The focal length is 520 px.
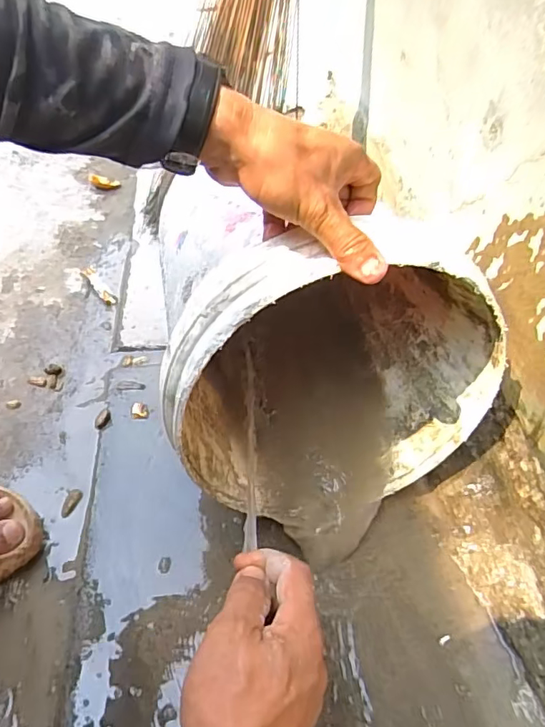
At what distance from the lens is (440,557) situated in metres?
0.540

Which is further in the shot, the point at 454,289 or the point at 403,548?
the point at 403,548

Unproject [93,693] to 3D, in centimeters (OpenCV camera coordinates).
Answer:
(-15.8, 29.1, 46.1)

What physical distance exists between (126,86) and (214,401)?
383 mm

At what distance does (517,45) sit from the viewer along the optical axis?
0.471 meters

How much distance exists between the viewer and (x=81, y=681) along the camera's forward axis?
0.466 meters

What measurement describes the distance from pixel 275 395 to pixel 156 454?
6.46 inches

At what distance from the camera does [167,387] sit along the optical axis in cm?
42.2

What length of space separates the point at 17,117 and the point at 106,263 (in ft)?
2.096

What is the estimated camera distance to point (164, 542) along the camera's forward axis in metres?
0.562

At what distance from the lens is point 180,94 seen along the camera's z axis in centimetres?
28.2

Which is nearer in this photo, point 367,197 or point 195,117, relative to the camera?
point 195,117

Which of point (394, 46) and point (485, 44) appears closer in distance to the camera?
point (485, 44)

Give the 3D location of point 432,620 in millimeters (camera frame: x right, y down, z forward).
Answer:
(153, 246, 498)

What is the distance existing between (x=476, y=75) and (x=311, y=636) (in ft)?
1.826

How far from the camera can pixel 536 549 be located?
494 millimetres

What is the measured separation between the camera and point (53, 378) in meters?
0.722

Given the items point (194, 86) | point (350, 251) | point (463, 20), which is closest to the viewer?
point (194, 86)

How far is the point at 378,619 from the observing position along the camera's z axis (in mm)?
500

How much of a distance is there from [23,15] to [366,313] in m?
0.515

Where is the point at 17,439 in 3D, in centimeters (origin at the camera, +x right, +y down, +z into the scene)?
(-32.0, 9.6, 65.4)

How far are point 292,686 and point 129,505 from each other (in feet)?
1.201

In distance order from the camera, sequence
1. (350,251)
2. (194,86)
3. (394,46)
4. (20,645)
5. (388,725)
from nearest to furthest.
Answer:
(194,86), (350,251), (388,725), (20,645), (394,46)
